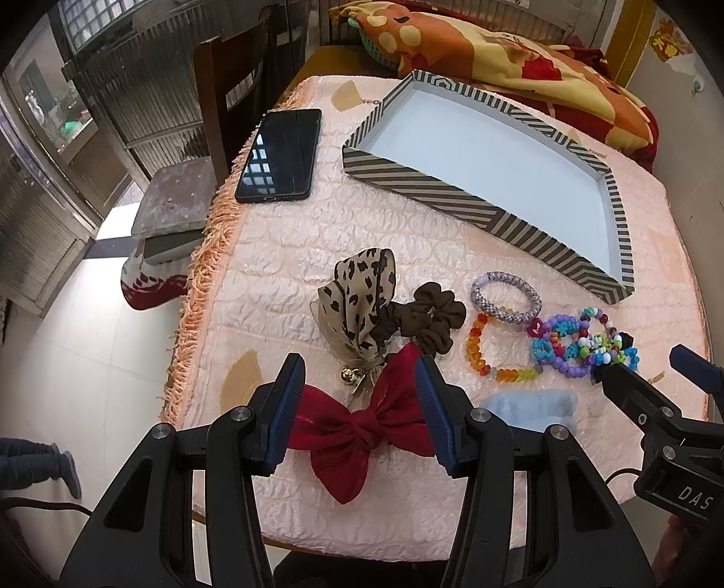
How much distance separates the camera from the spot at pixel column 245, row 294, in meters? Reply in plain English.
The z-distance from the camera to the spot at pixel column 245, row 294 is 0.208 meters.
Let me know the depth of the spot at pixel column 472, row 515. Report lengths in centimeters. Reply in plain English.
The distance between the lens and the spot at pixel column 472, row 515 is 4.3 centimeters.
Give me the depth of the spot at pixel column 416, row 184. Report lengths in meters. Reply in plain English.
Seen from the camera, the spot at pixel column 416, row 184 lies at a depth of 0.225 meters.
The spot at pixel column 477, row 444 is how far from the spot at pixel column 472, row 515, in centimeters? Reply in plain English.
distance from the spot at pixel column 472, row 515 to the spot at pixel column 477, row 444 is roughly 2.8 centimeters
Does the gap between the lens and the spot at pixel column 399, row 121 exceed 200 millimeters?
yep
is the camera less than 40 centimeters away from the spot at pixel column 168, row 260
nope
